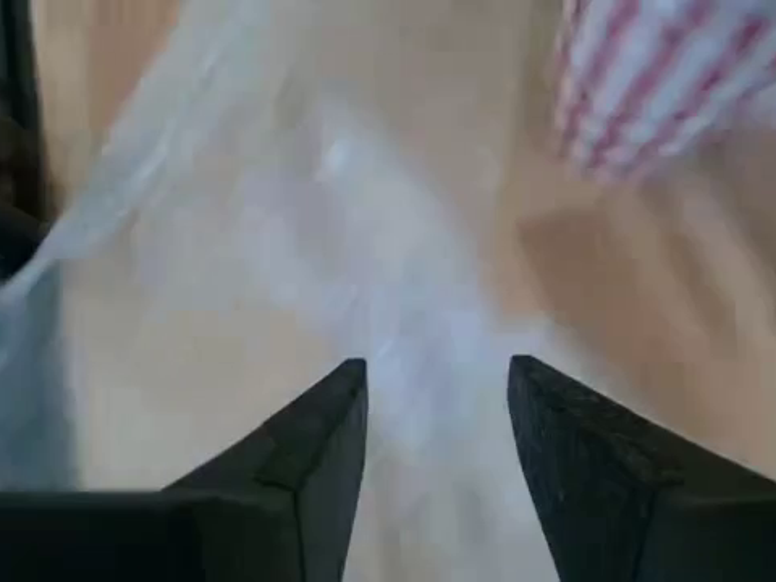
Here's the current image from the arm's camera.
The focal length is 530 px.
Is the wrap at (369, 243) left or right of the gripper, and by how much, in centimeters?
left: 2.3
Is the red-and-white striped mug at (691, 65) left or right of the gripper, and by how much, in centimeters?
right: 7.7
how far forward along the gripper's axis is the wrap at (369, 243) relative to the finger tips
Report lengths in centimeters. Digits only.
11.2
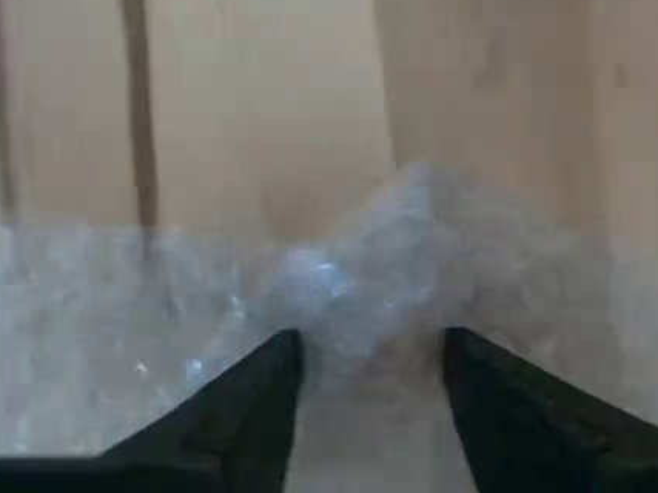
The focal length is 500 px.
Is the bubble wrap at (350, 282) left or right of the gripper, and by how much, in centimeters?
left: 0.7
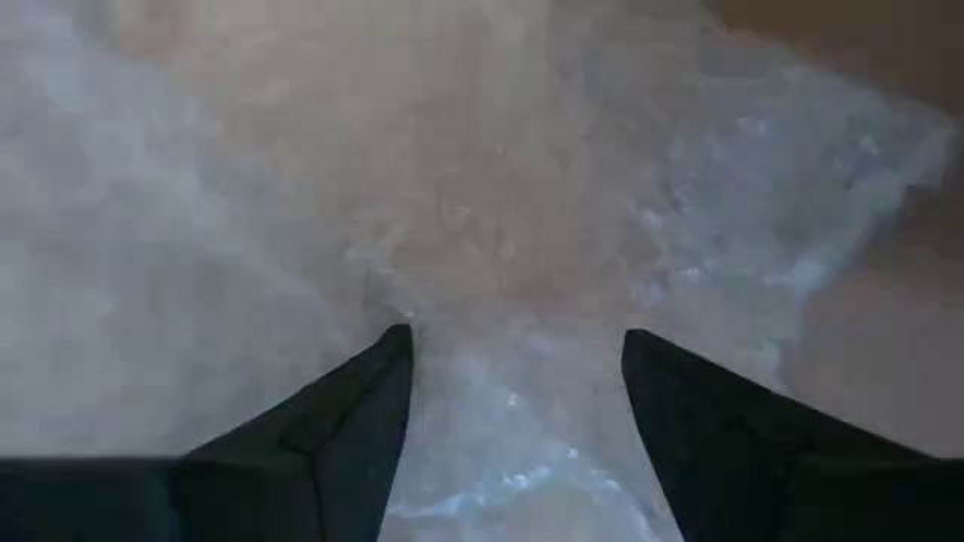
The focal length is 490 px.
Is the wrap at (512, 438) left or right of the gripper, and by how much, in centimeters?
left: 0.4
